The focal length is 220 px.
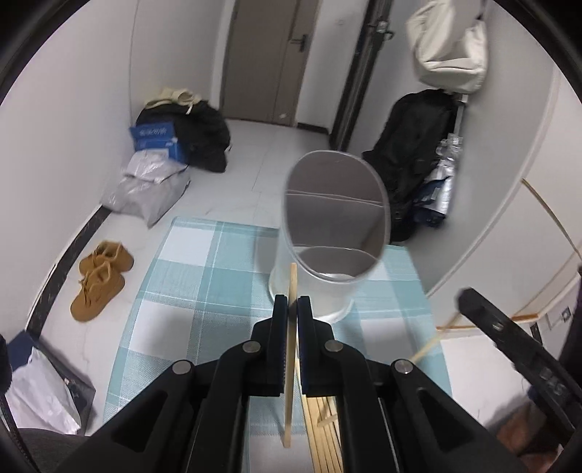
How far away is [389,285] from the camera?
1.122ft

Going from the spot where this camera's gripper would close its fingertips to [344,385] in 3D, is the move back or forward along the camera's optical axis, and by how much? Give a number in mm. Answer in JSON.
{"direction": "back", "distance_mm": 74}

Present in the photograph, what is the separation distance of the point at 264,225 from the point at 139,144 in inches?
34.04

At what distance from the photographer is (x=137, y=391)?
0.163 metres

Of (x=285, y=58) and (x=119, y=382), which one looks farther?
(x=285, y=58)

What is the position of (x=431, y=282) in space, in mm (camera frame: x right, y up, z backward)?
(339, -84, -459)

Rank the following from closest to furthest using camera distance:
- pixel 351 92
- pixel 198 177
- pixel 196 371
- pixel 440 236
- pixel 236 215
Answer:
1. pixel 196 371
2. pixel 440 236
3. pixel 236 215
4. pixel 198 177
5. pixel 351 92

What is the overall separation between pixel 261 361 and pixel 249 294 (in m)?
0.222

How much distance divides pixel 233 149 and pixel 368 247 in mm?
1607

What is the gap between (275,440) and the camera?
165 millimetres

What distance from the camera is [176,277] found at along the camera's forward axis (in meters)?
0.280

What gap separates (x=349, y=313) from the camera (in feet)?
0.970

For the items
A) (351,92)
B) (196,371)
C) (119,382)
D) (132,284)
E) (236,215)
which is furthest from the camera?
(351,92)

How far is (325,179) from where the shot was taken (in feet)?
0.763

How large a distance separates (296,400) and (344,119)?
2.087m

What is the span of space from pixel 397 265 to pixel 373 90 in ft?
3.331

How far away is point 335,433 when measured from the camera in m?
0.175

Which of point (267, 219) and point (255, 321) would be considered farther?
point (267, 219)

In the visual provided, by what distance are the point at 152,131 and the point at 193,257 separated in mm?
1045

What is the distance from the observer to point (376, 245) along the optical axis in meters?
0.226

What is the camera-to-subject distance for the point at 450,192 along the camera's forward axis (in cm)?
39.1

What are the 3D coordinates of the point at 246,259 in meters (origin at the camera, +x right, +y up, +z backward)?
(-0.065, -0.017, -0.330)

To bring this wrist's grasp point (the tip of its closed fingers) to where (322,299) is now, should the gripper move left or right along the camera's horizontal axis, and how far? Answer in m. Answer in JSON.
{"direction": "right", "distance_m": 0.033}

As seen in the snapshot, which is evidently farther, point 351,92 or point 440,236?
point 351,92

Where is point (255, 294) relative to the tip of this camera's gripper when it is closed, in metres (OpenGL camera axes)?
(-0.047, -0.027, -0.161)

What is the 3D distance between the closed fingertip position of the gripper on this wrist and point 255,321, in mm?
151

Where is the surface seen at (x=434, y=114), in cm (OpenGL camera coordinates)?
(31.4, 29.3, -35.0)
